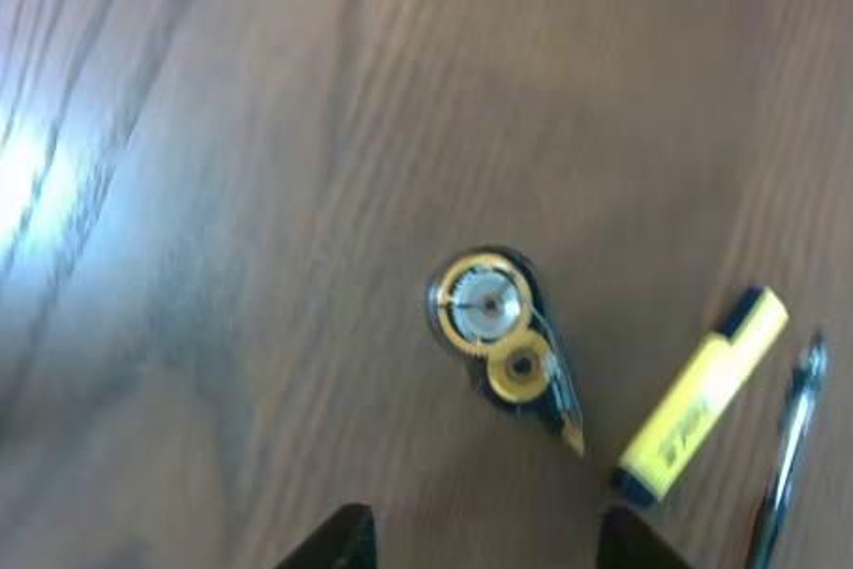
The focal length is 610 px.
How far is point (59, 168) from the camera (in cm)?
20.0
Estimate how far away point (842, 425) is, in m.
0.325
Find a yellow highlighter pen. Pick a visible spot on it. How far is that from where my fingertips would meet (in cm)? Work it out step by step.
Where the fingertips would meet: at (476, 539), depth ≈ 9.5 cm
Yellow highlighter pen: at (658, 453), depth ≈ 27.1 cm
Ahead = object depth - fingertip depth = 27.1 - 9.5 = 17.6 cm
Right of the fingertips ≈ 7.9 cm
Down from the fingertips ≈ 2.4 cm
Straight-line distance = √(ahead² + right² + down²) = √(17.6² + 7.9² + 2.4²) = 19.4 cm
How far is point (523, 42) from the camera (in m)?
0.255
